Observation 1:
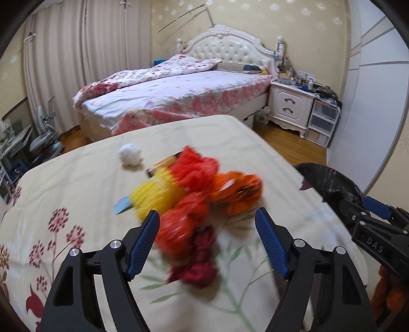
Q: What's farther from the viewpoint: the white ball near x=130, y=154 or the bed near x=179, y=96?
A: The bed
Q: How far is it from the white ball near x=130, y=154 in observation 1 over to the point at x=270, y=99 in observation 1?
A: ~179.2cm
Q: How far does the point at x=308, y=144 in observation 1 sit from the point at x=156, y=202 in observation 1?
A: ~186.3cm
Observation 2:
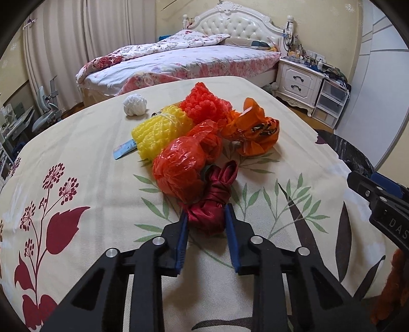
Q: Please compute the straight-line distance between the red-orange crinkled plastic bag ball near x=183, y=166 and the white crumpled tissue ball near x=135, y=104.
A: ~19.0cm
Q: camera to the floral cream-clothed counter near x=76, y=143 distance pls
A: ~21.5cm
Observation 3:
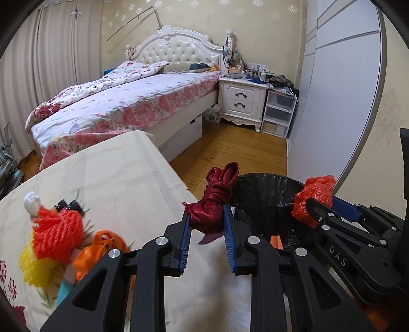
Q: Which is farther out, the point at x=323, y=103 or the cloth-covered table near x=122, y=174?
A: The point at x=323, y=103
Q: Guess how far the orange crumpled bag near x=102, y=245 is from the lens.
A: ~10.7cm
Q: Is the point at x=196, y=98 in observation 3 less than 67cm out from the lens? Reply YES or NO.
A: NO
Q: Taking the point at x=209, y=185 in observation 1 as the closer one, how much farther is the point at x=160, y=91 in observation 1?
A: ~59.7cm
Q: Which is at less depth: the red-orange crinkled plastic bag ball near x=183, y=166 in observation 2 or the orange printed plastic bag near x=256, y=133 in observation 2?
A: The red-orange crinkled plastic bag ball
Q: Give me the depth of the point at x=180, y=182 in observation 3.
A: ~22.1cm
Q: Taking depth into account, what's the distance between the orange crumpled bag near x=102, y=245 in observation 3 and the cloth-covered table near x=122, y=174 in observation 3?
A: ~14.7cm
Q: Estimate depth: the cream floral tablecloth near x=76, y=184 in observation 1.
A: ~23.9cm
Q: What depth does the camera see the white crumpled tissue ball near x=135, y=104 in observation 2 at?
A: ~23.3cm
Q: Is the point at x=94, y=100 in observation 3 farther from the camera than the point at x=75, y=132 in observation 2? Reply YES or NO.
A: YES
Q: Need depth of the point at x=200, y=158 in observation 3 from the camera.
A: ~131.9cm
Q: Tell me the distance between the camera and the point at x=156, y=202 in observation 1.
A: ~16.4cm
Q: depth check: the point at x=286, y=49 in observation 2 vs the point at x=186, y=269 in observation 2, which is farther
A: The point at x=286, y=49 in observation 2
